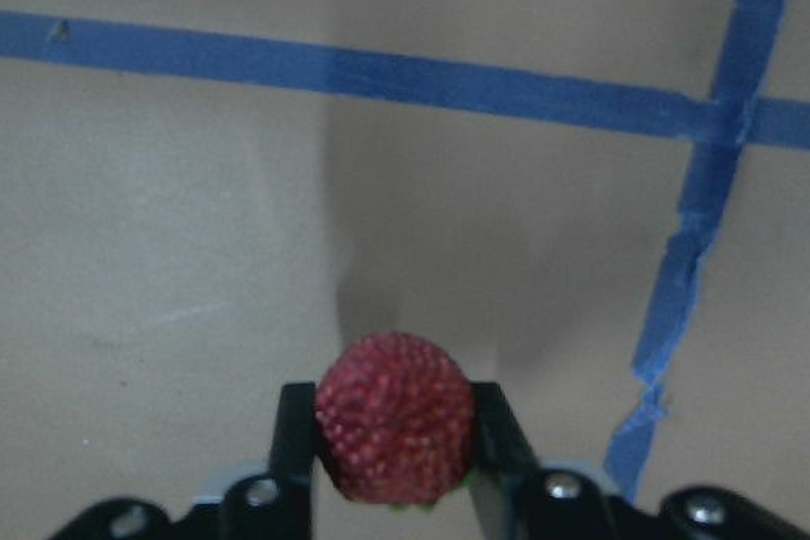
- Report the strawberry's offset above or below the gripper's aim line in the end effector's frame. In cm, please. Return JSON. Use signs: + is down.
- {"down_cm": -1.6}
